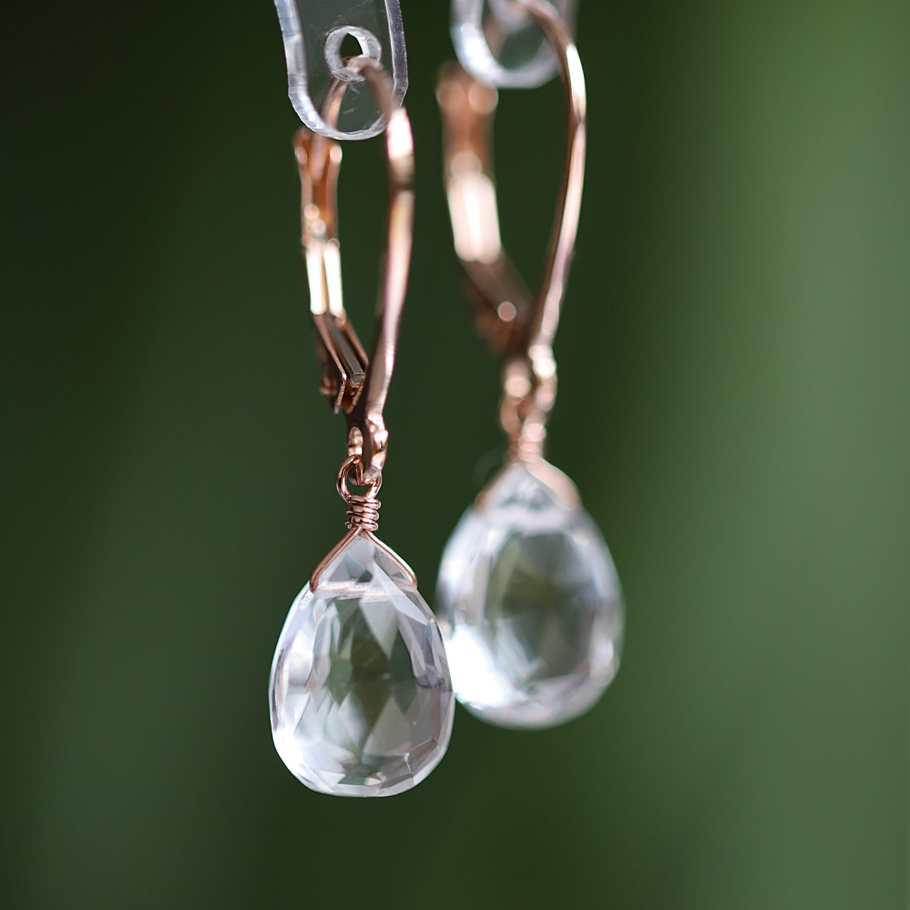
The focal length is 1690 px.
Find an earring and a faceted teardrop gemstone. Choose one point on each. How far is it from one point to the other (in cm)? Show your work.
Earring: pixel (361, 586), depth ≈ 6.9 cm
Faceted teardrop gemstone: pixel (529, 601), depth ≈ 8.1 cm
Gap in the image plane ≈ 0.8 cm
Depth gap = 8.1 - 6.9 = 1.2 cm
Straight-line distance = √(gap in the image plane² + depth gap²) = √(0.8² + 1.2²) = 1.4 cm
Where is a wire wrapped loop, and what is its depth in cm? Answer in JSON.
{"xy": [359, 500], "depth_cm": 7.0}
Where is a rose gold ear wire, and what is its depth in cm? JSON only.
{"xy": [327, 304], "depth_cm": 7.4}
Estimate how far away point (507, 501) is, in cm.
8.3
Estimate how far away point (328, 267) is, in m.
0.075
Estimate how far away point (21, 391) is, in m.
0.109
